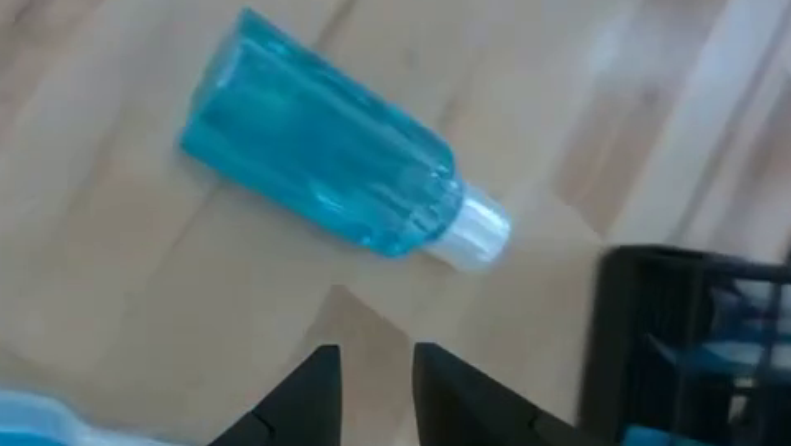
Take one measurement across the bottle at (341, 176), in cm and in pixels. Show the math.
Actual span ≈ 3.5 cm
Edges: (312, 220), (389, 105)
Apparent span = √((389 − 312)² + (220 − 105)²) = 138 px
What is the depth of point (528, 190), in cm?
18.4
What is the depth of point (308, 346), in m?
0.151
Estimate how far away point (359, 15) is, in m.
0.148
